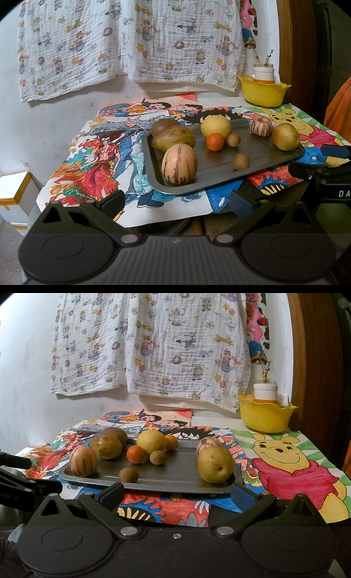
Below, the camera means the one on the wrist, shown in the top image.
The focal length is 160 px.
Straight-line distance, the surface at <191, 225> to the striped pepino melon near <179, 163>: 0.077 m.
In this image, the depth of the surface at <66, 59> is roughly 0.435 m.
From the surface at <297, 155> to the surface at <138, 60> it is 0.516 m.
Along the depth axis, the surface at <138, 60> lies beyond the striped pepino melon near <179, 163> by 0.262 m.
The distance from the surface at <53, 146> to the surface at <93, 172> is 0.571 m.
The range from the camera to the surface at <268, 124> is 0.314 m.
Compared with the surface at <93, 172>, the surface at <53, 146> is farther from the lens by 0.355 m.
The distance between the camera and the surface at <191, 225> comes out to 0.176 m.
